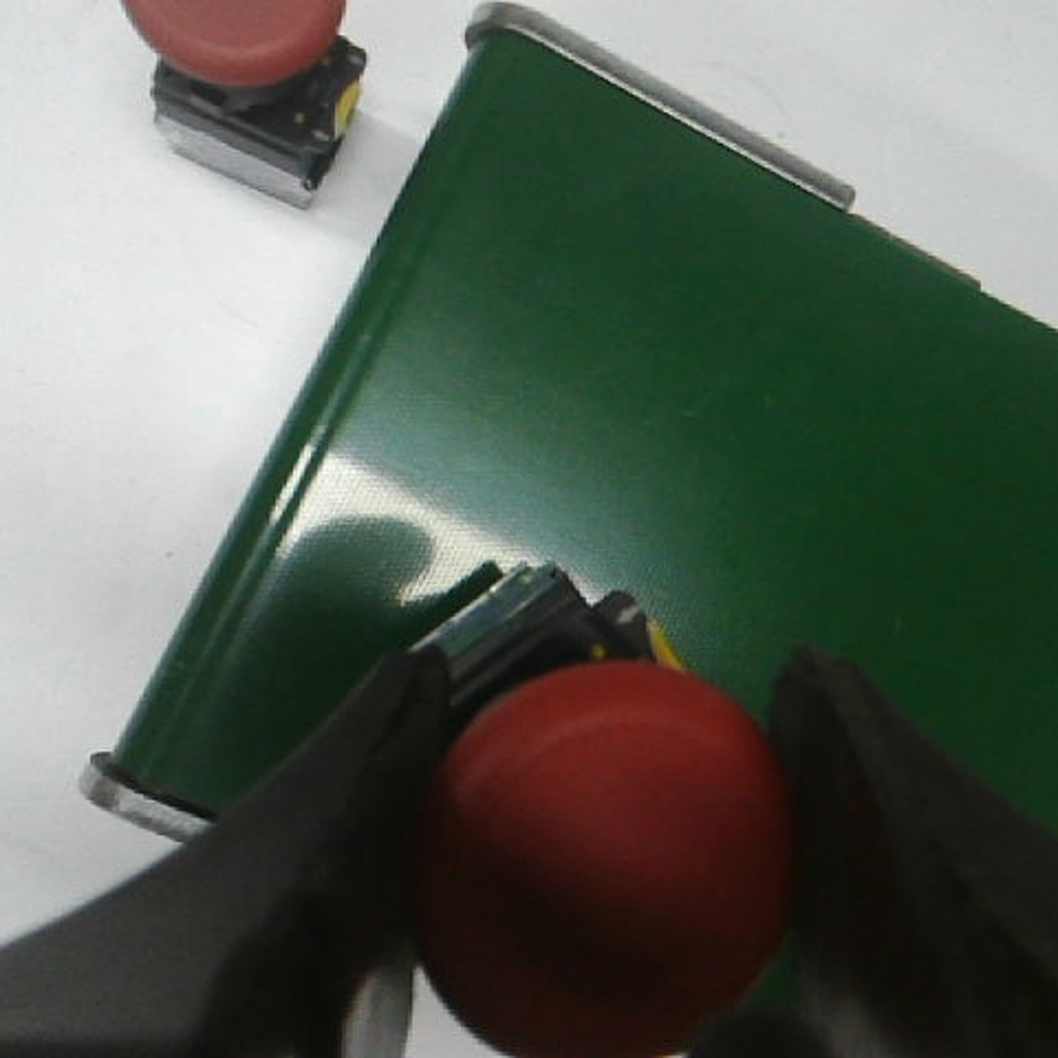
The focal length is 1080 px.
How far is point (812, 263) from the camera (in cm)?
21.4
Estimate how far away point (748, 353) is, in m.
0.210
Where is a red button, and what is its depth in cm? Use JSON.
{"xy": [607, 856], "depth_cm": 10.5}
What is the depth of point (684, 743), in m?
0.108
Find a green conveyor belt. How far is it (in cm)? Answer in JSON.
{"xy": [898, 532], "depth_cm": 21.4}
